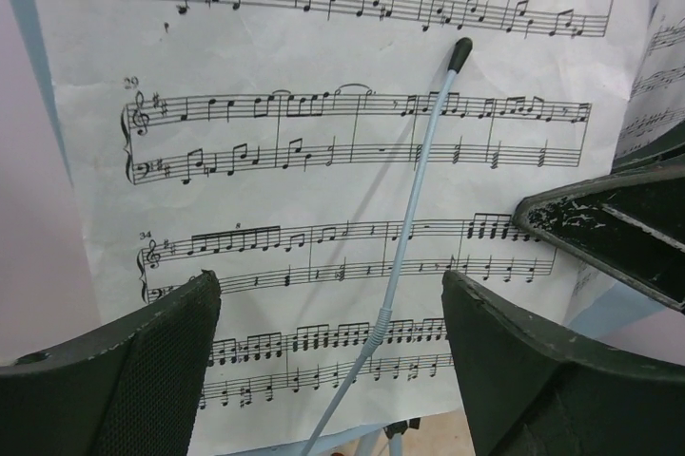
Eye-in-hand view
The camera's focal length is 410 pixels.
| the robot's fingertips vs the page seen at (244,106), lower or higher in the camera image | Lower. |
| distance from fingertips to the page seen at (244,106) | 7 cm. |
